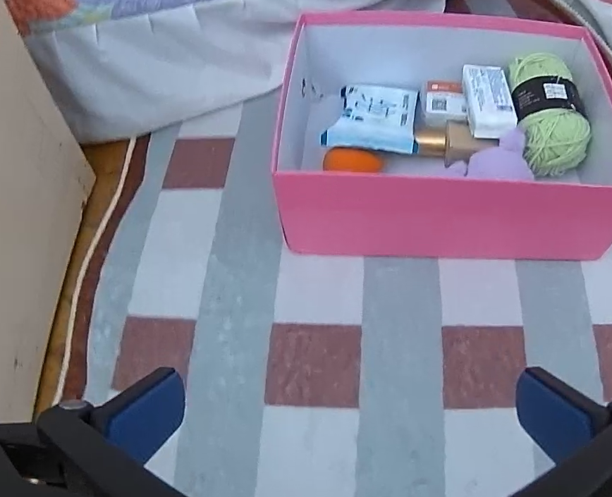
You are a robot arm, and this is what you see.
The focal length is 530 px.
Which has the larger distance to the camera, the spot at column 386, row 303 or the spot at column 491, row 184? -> The spot at column 386, row 303, by depth.
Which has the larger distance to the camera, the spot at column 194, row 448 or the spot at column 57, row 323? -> The spot at column 57, row 323, by depth.
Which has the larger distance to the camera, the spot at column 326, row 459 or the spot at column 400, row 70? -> The spot at column 400, row 70, by depth.
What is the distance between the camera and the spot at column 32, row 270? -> Its depth is about 414 millimetres.
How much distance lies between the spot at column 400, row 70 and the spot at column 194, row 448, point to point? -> I get 407 millimetres.
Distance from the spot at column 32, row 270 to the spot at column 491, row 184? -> That's roughly 377 millimetres.
